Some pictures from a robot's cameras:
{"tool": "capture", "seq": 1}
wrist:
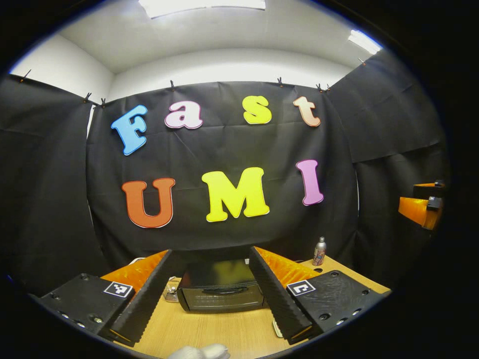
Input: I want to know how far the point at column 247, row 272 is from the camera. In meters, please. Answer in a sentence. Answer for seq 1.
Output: I'd estimate 0.442 m.
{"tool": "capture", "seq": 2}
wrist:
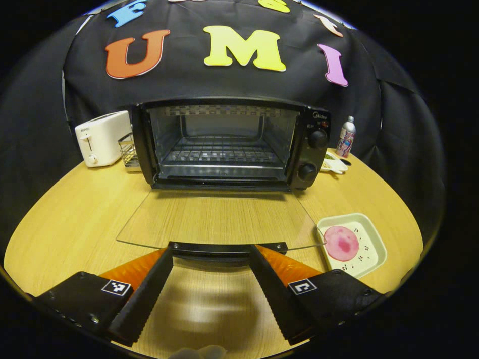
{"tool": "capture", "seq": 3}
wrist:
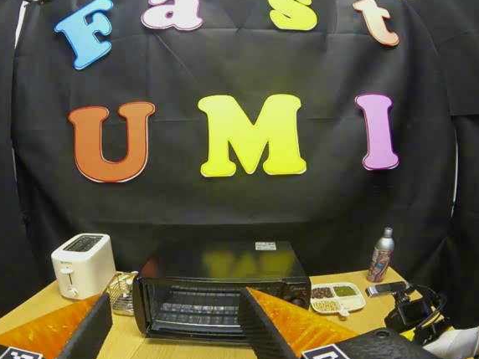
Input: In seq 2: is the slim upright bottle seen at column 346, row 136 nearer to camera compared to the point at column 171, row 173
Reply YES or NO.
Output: NO
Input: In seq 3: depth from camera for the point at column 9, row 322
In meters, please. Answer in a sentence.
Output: It's roughly 0.347 m from the lens.
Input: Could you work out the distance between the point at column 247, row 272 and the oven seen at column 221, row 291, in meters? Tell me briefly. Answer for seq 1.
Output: Somewhere around 0.128 m.
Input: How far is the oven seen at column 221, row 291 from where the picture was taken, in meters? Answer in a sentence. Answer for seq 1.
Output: It's about 0.335 m away.
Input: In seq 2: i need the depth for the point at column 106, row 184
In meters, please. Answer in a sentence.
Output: It's roughly 0.282 m from the lens.
